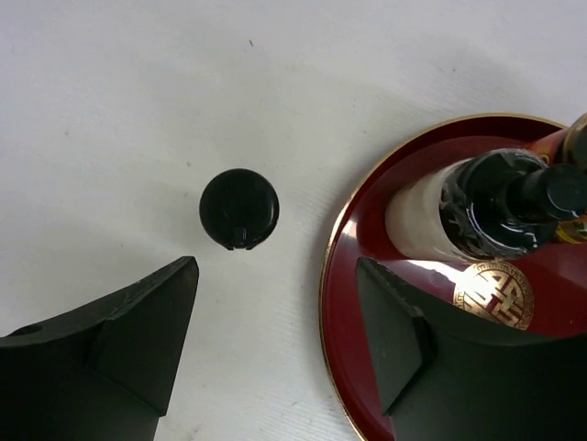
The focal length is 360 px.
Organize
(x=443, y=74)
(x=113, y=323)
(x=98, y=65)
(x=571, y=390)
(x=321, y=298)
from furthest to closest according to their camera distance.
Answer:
1. (x=443, y=74)
2. (x=98, y=65)
3. (x=321, y=298)
4. (x=113, y=323)
5. (x=571, y=390)

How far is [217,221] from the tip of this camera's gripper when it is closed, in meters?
0.047

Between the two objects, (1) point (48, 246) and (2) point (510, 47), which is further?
(2) point (510, 47)

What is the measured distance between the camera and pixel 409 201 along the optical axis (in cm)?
24.4

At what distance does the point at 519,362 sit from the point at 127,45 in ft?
1.091

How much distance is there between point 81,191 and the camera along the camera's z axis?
0.277 metres

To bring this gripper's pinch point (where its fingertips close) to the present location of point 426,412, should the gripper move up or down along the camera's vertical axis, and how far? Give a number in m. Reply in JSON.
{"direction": "down", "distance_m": 0.024}

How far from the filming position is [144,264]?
0.908ft

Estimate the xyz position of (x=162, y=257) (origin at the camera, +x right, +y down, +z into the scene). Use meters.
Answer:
(-0.097, 0.025, 0.278)

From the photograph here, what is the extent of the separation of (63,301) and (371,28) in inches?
13.12

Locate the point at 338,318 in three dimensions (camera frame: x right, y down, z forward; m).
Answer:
(0.041, 0.073, 0.282)

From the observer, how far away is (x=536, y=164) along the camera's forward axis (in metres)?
0.182

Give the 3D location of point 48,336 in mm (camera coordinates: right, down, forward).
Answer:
(-46, 22, 69)

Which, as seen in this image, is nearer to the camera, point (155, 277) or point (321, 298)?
point (155, 277)

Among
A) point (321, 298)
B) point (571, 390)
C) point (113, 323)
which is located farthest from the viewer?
point (321, 298)

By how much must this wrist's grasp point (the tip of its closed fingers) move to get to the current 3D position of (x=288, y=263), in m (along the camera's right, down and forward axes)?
(0.006, 0.013, 0.136)

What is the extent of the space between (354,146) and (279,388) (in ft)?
0.665

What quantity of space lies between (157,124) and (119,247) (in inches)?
4.00

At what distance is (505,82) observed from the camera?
12.23 inches

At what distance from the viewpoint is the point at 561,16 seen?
1.047 feet

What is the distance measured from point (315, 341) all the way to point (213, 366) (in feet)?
0.267

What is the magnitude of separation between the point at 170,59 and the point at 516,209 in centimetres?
26.9

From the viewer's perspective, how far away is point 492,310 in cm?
29.2

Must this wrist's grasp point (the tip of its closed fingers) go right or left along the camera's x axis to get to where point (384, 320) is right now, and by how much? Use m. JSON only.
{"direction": "right", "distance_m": 0.035}

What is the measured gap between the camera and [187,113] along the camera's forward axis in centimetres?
28.7

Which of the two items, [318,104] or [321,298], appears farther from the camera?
[318,104]

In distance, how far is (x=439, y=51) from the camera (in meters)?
0.307
